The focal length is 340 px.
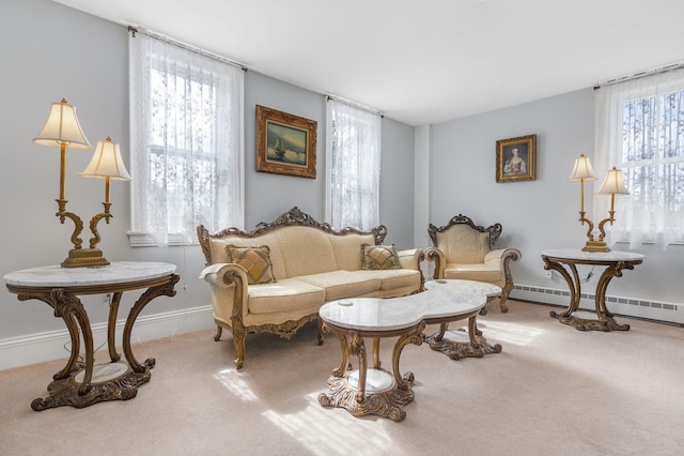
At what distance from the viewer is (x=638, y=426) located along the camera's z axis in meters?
1.68

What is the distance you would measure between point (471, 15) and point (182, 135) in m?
2.58

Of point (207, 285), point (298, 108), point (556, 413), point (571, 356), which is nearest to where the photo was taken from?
point (556, 413)

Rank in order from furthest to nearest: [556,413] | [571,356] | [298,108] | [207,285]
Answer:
[298,108] → [207,285] → [571,356] → [556,413]

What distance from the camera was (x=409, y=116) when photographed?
5102mm

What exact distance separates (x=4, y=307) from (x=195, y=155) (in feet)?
5.69

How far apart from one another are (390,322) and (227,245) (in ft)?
5.67

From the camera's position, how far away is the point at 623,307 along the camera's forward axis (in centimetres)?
378

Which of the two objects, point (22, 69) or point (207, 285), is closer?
point (22, 69)

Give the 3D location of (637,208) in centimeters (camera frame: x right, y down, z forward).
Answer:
(316, -21, 363)

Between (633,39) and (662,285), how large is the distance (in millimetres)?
2461

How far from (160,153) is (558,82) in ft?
13.9

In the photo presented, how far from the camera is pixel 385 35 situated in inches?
114

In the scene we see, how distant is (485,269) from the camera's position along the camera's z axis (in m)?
4.00

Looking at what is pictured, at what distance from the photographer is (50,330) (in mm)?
2477

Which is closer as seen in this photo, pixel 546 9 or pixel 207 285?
pixel 546 9

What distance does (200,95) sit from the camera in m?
3.15

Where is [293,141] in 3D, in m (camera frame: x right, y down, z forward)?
(-0.56, -0.98, 3.89)

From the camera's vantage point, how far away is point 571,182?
4.15m

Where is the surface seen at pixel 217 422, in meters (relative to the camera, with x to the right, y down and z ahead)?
(-0.62, 0.97, 1.71)

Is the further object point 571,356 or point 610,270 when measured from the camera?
point 610,270

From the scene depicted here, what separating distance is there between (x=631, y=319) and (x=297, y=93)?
4.44 metres

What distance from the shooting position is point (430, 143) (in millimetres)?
5500
